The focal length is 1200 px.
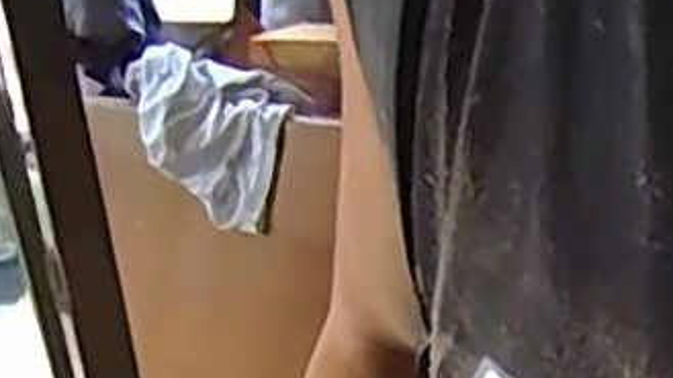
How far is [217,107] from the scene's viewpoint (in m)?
1.472

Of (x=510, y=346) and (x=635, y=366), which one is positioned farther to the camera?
(x=510, y=346)

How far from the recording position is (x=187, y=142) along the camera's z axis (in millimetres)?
1443

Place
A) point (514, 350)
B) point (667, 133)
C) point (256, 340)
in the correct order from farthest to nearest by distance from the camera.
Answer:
point (256, 340)
point (514, 350)
point (667, 133)

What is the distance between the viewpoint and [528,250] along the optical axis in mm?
236

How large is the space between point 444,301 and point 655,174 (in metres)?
0.066

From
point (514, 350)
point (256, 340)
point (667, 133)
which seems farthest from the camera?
point (256, 340)

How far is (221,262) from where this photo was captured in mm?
1494

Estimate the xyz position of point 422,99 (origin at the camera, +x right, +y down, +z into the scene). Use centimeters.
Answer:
(1.8, -1.9, 25.8)

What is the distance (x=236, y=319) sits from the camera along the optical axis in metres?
1.466

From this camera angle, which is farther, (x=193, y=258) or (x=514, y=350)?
(x=193, y=258)

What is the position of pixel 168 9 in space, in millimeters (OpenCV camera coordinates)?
(-404, -432, 2910)

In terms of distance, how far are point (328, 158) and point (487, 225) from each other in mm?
1224

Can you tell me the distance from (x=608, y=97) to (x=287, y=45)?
5.019 feet

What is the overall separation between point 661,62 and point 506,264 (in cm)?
5.5

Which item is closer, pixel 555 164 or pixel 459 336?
pixel 555 164

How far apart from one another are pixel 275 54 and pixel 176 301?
415 mm

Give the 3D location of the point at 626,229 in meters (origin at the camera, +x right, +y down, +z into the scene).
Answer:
(0.052, 0.007, 0.217)

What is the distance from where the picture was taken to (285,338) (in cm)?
147.0

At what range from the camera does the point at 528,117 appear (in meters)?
0.233

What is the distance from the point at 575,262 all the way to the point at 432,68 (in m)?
0.053

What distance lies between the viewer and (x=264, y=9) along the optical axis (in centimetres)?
198.6

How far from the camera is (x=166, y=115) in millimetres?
1462
